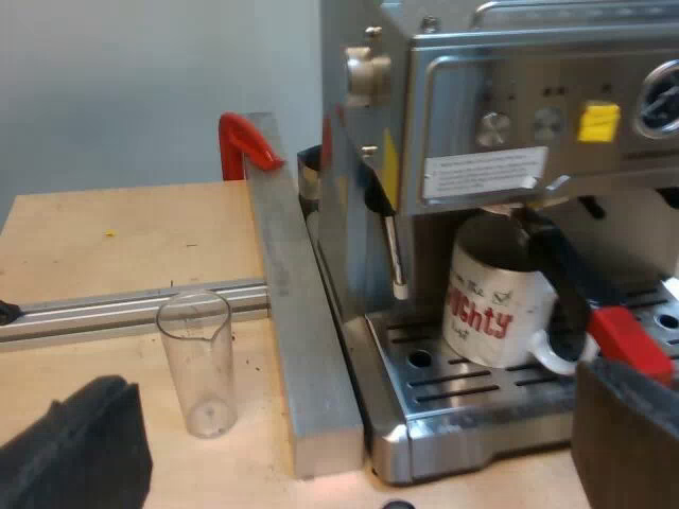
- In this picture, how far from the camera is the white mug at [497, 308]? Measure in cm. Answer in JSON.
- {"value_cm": 46}
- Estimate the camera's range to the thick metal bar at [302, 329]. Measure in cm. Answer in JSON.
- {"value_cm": 53}
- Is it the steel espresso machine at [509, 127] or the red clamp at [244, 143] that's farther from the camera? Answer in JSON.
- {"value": "red clamp"}
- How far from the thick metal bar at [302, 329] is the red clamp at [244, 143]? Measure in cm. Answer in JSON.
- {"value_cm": 31}
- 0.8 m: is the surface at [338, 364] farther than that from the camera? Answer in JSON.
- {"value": false}
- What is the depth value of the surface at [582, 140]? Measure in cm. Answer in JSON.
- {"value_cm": 35}
